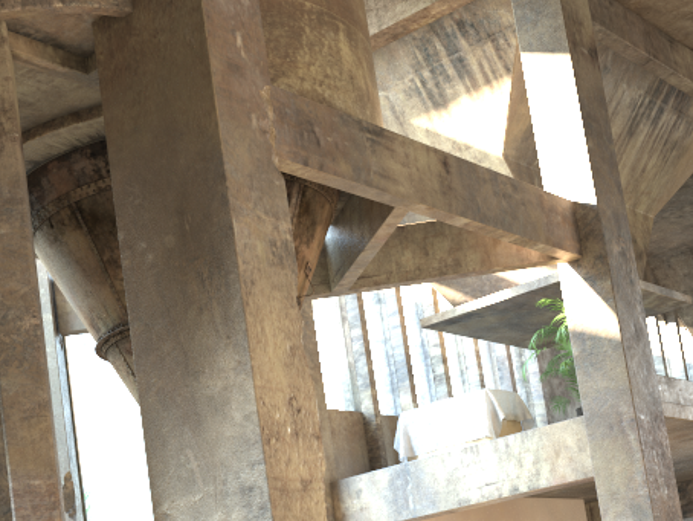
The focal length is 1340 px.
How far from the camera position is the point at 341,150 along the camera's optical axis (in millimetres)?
11964

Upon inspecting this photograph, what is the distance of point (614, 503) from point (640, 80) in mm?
7239

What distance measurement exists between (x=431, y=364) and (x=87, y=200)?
30.3ft

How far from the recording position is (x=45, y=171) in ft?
40.1

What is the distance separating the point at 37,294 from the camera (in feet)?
31.1

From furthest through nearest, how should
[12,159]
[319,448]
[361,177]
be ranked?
[361,177]
[12,159]
[319,448]

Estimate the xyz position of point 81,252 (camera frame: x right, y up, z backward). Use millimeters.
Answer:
(-2404, 62, -12306)

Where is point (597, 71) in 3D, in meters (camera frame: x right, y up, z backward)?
(2.91, 2.15, -16.20)

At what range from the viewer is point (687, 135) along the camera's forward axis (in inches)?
827

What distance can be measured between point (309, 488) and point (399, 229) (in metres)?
6.73

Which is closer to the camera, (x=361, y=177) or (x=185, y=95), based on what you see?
(x=185, y=95)

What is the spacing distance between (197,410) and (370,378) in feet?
31.9

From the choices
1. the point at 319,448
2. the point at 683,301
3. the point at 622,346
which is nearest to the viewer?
the point at 319,448

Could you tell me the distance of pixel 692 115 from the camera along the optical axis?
20.9 meters

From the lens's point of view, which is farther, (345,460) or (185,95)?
(345,460)

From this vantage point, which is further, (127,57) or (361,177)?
(361,177)

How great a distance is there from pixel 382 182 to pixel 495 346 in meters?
10.1

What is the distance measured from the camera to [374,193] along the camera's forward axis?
40.3 ft

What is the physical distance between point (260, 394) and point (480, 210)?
5417mm

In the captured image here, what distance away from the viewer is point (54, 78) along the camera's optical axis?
1097cm

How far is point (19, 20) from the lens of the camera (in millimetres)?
10055

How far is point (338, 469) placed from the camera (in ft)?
58.3

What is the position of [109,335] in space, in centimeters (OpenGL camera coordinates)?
(-219, -69, -1240)
